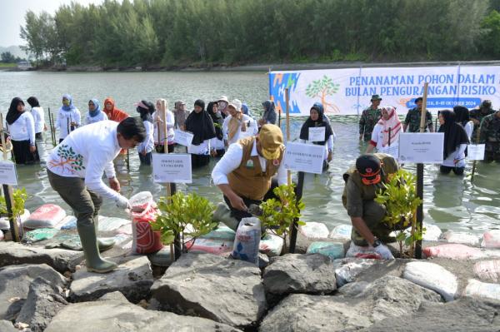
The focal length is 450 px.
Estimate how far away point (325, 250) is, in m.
4.359
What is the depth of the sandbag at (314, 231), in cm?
503.9
